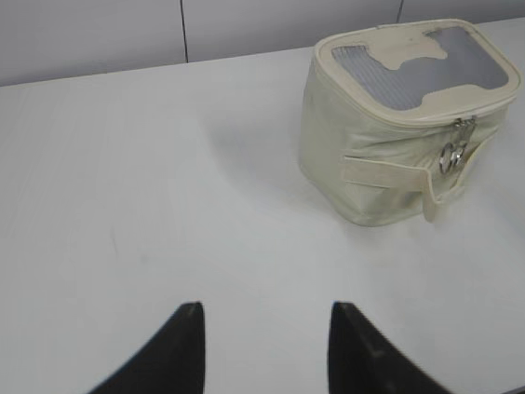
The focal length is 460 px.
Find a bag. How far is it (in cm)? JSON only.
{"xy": [368, 159], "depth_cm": 36.8}
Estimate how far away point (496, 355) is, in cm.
35.3
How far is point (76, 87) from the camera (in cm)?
58.4
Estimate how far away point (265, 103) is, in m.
0.57
